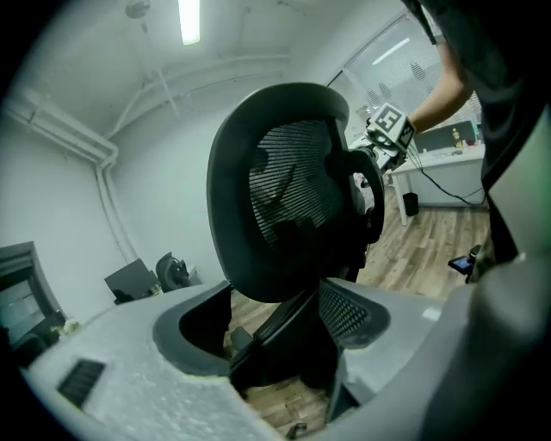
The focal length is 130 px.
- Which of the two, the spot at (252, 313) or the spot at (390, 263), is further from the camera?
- Of the spot at (252, 313) and the spot at (390, 263), the one farther from the camera is the spot at (252, 313).
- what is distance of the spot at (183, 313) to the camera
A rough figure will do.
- The spot at (183, 313) is at a depth of 4 centimetres.
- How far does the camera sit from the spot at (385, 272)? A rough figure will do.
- The spot at (385, 272) appears at a camera distance of 98 centimetres.
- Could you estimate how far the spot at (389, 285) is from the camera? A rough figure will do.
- The spot at (389, 285) appears at a camera distance of 84 centimetres.
